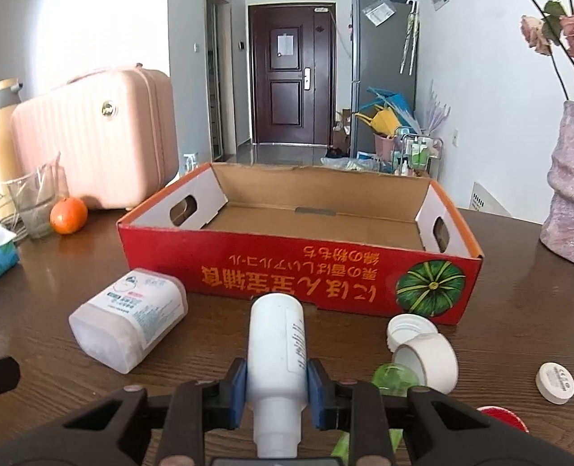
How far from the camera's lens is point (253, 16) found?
3.914m

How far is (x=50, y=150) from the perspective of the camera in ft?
1.500

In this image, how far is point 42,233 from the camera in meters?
0.448

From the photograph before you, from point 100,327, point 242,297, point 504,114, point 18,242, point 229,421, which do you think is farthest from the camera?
point 504,114

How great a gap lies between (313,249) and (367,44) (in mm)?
2854

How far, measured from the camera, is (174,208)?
380 mm

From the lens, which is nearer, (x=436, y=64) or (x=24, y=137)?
(x=24, y=137)

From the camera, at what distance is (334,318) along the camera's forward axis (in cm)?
27.6

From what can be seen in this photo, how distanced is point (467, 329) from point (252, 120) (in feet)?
15.461

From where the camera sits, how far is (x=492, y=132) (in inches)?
44.69

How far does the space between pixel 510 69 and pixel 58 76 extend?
3.472 metres

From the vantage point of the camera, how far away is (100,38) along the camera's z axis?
2.248 metres

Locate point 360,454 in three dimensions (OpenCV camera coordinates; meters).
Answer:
(0.015, 0.043, 0.055)

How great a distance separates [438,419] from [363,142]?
293.8 cm

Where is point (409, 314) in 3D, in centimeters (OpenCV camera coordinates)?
(10.0, 6.3, 25.4)

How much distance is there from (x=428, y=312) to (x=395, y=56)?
112.20 inches

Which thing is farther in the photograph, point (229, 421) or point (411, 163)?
point (411, 163)

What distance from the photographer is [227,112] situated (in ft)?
12.520

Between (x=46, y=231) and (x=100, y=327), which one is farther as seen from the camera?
(x=46, y=231)

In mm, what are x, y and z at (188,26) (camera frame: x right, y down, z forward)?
(-862, -1939, 2558)

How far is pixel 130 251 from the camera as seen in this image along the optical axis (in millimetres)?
297

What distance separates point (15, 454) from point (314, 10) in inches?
190.82

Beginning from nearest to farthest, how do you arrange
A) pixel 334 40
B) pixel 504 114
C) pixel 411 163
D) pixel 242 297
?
pixel 242 297 < pixel 504 114 < pixel 411 163 < pixel 334 40
